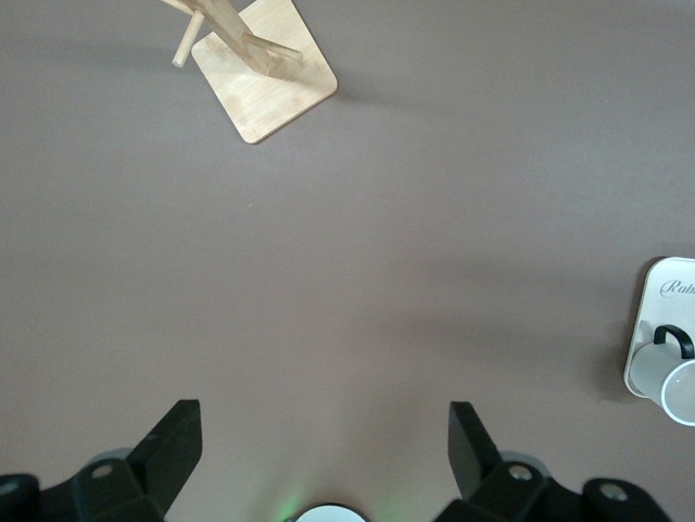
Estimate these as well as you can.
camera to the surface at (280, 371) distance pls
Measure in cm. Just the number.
68.4
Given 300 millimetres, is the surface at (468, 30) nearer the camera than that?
Nope.
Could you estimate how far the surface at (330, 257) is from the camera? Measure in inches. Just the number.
25.5
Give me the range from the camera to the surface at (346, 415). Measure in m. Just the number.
0.690
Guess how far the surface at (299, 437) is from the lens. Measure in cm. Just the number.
70.2
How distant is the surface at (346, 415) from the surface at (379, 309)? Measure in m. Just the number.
0.189
